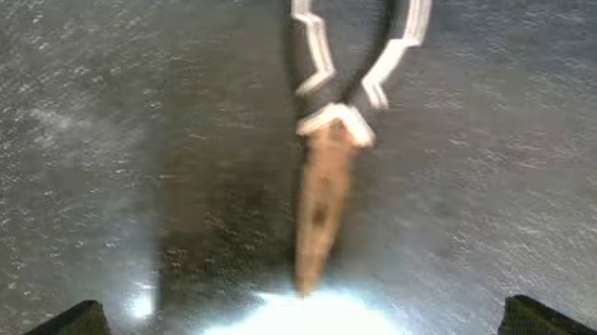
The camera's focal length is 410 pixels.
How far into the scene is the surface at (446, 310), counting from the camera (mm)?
183 mm.
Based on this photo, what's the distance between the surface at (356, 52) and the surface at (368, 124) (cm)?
3.4 cm.
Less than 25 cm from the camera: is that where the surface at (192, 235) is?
Yes.
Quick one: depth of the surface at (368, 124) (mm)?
184 mm.
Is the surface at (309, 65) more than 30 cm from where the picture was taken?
No.
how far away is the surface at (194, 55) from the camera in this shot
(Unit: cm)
17.5 cm.
